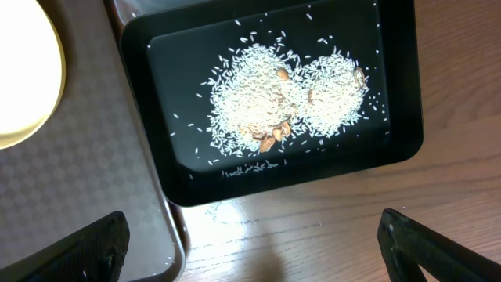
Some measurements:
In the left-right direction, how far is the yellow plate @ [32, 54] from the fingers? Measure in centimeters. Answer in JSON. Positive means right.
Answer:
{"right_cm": -22.4}
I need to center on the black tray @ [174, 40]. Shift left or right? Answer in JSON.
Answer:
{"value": "left"}
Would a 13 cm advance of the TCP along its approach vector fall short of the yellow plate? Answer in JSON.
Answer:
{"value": true}
